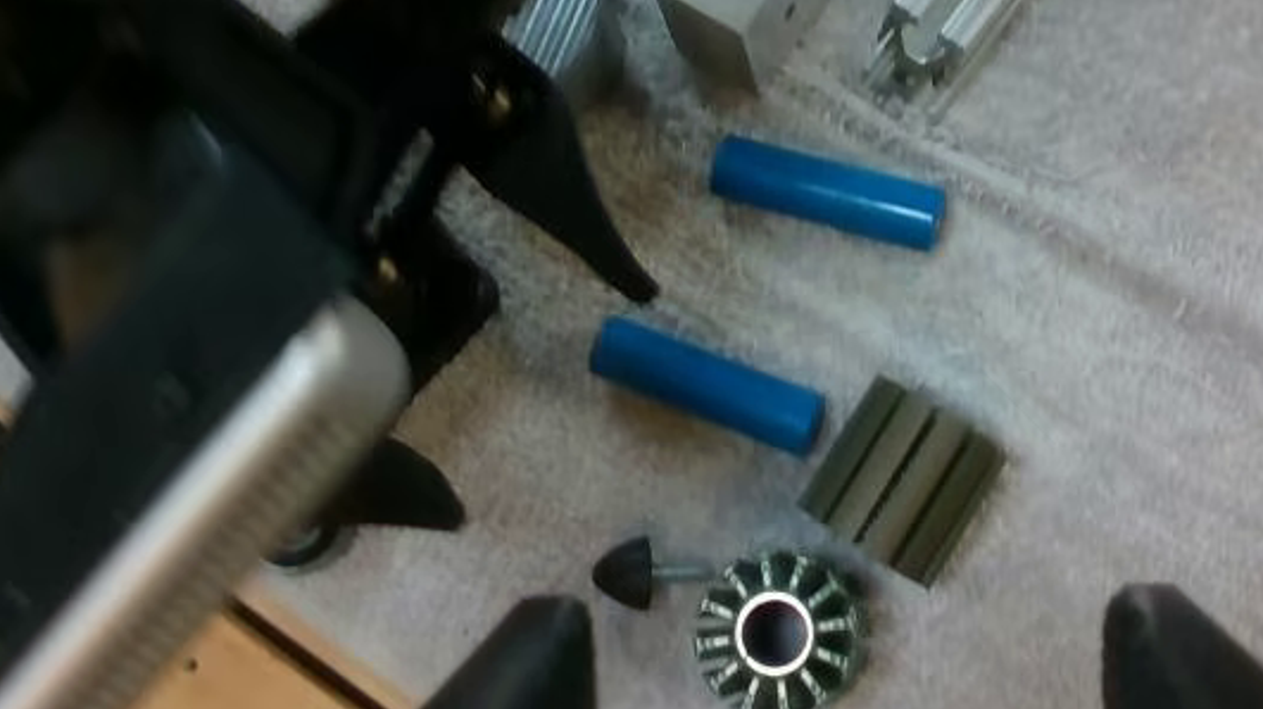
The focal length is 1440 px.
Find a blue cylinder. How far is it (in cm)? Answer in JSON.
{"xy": [688, 377], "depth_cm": 39.0}
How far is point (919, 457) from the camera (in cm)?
35.6
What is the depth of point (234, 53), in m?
0.220
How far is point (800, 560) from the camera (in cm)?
35.5
